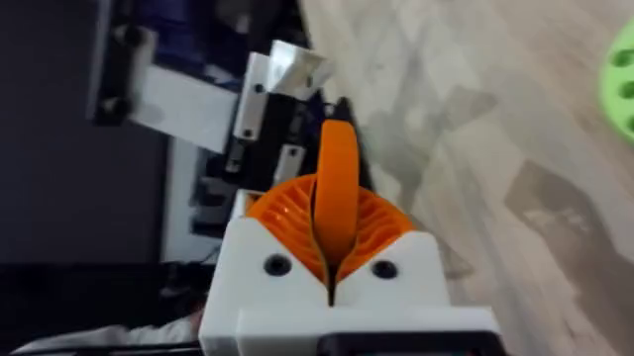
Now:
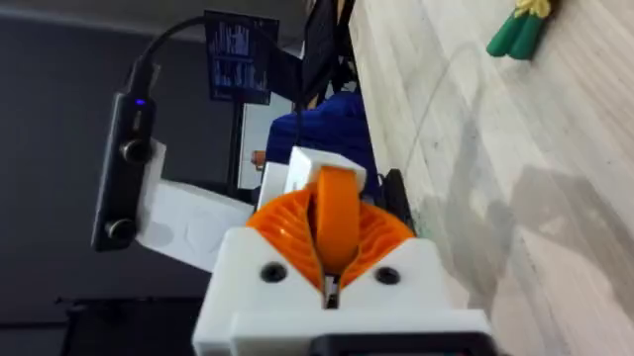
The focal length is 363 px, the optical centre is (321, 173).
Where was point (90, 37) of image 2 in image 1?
out of view
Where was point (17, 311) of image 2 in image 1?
out of view
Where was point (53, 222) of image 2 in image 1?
out of view
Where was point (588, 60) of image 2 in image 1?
out of view
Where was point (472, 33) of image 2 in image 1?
out of view
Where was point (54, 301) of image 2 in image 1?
out of view
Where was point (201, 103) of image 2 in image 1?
hidden
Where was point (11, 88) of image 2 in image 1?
out of view
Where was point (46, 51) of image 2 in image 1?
out of view
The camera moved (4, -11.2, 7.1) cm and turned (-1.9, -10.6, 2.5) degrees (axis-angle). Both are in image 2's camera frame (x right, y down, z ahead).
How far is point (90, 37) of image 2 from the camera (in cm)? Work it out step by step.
In image 1: out of view, so can't triangulate
Depth ≈ 154.0 cm
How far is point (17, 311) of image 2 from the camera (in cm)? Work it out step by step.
In image 1: out of view, so can't triangulate
Depth ≈ 107.2 cm
